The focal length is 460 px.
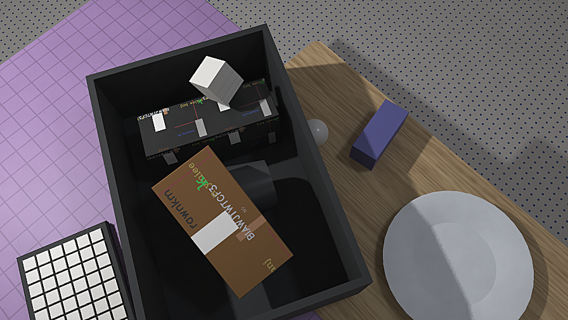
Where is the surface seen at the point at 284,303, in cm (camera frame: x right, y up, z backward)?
(0.0, -19.3, -61.6)

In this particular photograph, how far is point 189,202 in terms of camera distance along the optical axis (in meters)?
0.538

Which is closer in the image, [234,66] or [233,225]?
[233,225]

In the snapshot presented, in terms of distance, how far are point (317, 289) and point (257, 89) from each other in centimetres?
29.4

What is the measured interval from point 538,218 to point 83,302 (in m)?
1.271

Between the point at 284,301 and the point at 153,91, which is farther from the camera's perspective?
the point at 153,91

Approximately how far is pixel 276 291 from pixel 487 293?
28.6cm

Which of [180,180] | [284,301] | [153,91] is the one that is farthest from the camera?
[153,91]

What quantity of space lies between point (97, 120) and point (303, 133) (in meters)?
0.268

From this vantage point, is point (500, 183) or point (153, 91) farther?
point (500, 183)

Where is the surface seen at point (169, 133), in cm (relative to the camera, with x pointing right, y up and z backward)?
(-15.8, 3.6, -62.8)

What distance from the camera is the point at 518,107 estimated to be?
149.9 centimetres

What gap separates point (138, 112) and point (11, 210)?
0.767 feet

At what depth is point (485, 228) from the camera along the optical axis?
0.644 meters

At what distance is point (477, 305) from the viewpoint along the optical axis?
0.609 metres

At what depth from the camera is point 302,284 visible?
62.5 cm

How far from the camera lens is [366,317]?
610mm

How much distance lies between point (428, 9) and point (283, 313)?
1460 millimetres

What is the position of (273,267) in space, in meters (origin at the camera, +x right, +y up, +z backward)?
(-0.013, -0.130, -0.551)

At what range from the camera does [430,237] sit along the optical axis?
2.117 ft

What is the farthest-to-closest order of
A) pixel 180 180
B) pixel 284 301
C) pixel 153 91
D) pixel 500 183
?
pixel 500 183 > pixel 153 91 > pixel 284 301 > pixel 180 180

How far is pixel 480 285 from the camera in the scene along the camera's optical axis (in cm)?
61.9

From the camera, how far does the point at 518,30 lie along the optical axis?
161.6 centimetres
